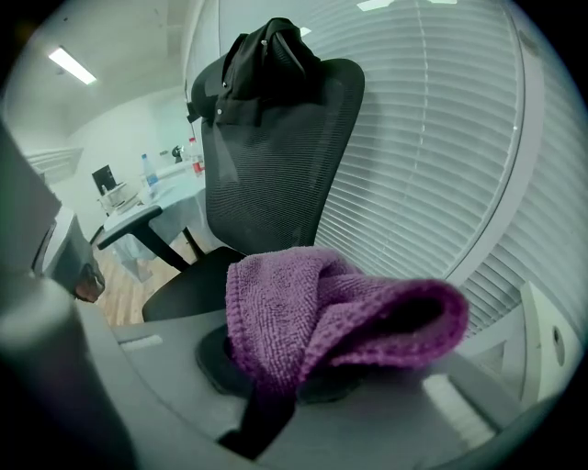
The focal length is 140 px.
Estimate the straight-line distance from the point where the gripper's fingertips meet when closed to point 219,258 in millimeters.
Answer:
543

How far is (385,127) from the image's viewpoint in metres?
0.201

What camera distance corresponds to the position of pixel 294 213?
312 millimetres

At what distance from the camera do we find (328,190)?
0.253 m

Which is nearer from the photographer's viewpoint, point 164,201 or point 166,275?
point 164,201

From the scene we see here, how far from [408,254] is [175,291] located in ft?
2.431

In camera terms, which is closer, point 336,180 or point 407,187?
point 407,187

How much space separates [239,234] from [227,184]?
0.553 feet

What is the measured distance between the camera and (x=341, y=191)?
0.357 metres

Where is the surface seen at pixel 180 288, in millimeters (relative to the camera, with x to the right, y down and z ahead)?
(-411, 221, 422)

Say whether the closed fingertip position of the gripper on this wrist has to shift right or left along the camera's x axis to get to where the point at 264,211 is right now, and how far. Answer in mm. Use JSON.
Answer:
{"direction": "left", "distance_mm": 60}

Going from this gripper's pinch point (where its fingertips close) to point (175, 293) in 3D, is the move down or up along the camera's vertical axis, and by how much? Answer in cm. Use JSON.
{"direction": "down", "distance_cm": 18.2}

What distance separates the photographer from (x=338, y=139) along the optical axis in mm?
213

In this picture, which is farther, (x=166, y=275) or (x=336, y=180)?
(x=166, y=275)

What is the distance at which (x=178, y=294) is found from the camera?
0.403 m

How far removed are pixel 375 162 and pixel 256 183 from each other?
0.283 metres

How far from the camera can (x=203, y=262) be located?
1.746 feet

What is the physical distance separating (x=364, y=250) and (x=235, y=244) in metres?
0.435

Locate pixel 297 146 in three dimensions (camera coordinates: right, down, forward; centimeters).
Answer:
(1.6, -17.3, 26.0)

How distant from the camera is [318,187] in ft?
0.861

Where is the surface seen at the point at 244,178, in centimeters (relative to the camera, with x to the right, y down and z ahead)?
(-12.2, -14.2, 35.7)

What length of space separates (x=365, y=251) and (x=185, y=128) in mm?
4446

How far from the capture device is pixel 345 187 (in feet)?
1.117

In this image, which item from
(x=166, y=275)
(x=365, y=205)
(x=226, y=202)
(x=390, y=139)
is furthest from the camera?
(x=166, y=275)

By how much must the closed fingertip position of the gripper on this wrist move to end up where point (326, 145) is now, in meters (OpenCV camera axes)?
(0.076, -0.212, 0.126)

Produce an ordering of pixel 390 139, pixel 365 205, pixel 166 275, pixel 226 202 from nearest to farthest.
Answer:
pixel 390 139, pixel 365 205, pixel 226 202, pixel 166 275

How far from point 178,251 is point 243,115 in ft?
5.302
